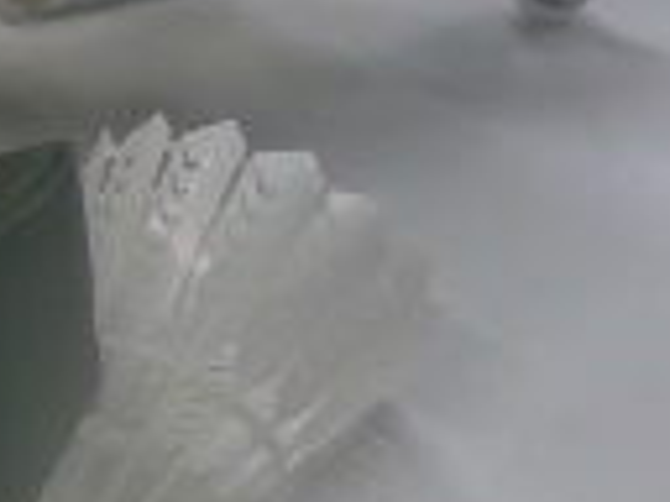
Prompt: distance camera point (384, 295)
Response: around 17 cm

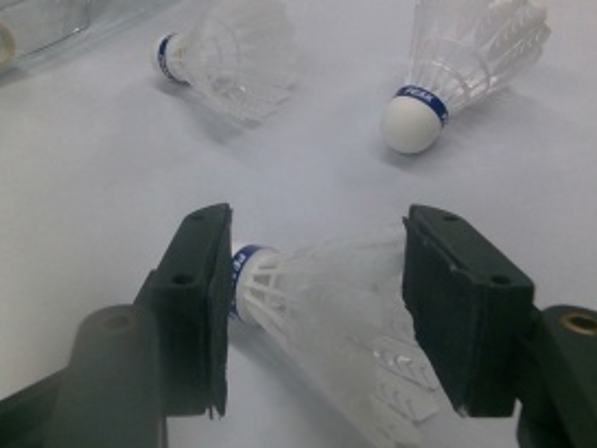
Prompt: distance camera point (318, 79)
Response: around 26 cm

